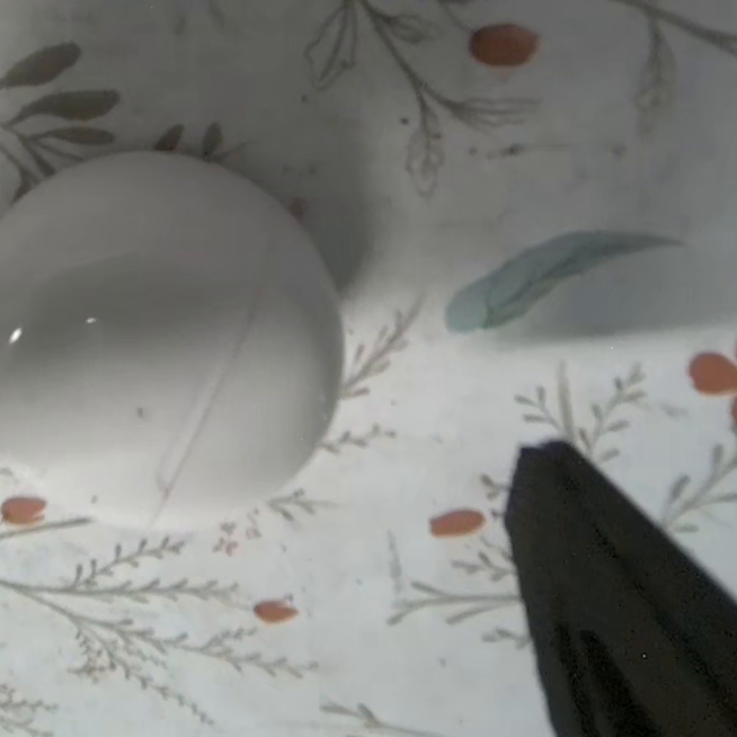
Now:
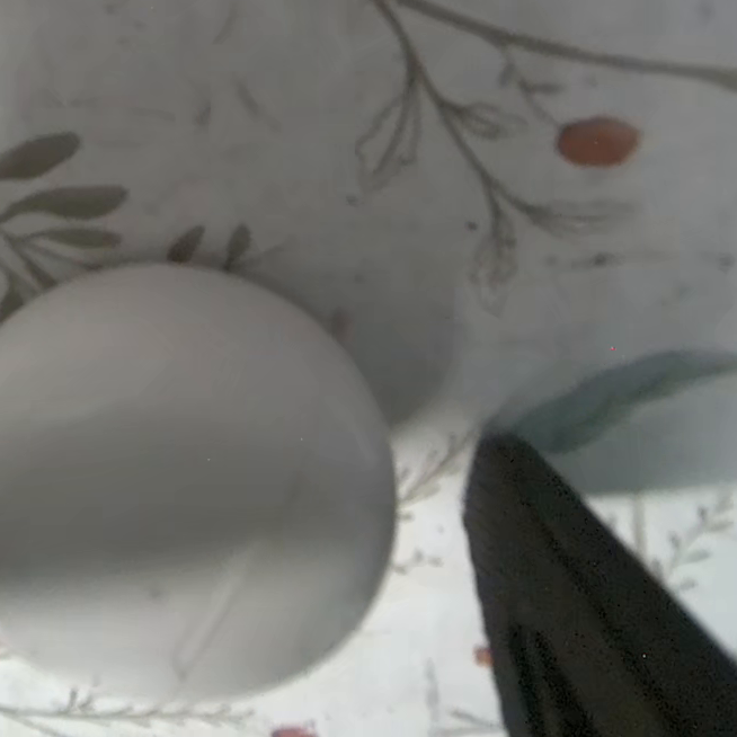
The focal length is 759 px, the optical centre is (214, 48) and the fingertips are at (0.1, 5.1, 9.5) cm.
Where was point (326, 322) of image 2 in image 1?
[287, 206]
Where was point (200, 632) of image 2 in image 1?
[179, 449]
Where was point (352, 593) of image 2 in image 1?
[306, 410]
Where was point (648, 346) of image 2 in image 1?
[559, 227]
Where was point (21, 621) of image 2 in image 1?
[28, 446]
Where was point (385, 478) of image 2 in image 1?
[334, 329]
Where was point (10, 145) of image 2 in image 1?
[23, 55]
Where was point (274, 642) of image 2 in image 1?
[242, 456]
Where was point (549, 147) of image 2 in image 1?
[464, 50]
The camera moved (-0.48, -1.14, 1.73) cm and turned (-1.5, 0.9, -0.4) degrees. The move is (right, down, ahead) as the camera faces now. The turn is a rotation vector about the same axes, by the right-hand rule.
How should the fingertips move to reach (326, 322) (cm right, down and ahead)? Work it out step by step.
Same point in image 1: (287, 206)
Lens distortion: small
Without the rotation = (287, 206) rotated by (1.5, -0.9, 0.4) degrees = (274, 186)
Disparity in y = 186 - 322 = -136 px
Pixels from centre = 186 - 48 = 138 px
Depth = (focal length * move down - pixels from centre * move ahead) / disparity = (759 * (-1.14) - 138 * 1.73) / (-136) = (-865.26 - 238.74) / (-136) = -1104 / (-136) = 8.1 cm
Right of the camera ~ 1.2 cm
Down from the camera ~ 2.7 cm
From the fingertips = (right, down, depth) - fingertips = (1.2, 2.7, 8.1) - (0.1, 5.1, 9.5) = (1.1, -2.4, -1.4) cm
Is that point where the fingertips would close? no
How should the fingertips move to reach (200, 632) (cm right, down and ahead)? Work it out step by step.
Same point in image 1: (179, 449)
Lens distortion: small
Without the rotation = (179, 449) rotated by (1.5, -0.9, 0.4) degrees = (165, 424)
Disparity in y = 424 - 632 = -208 px
Pixels from centre = 424 - 48 = 376 px
Depth = (focal length * move down - pixels from centre * move ahead) / disparity = (759 * (-1.14) - 376 * 1.73) / (-208) = (-865.26 - 650.48) / (-208) = -1515.74 / (-208) = 7.3 cm
Right of the camera ~ -0.1 cm
Down from the camera ~ 5.3 cm
From the fingertips = (right, down, depth) - fingertips = (-0.1, 5.3, 7.3) - (0.1, 5.1, 9.5) = (-0.2, 0.2, -2.2) cm
Is that point where the fingertips would close? yes
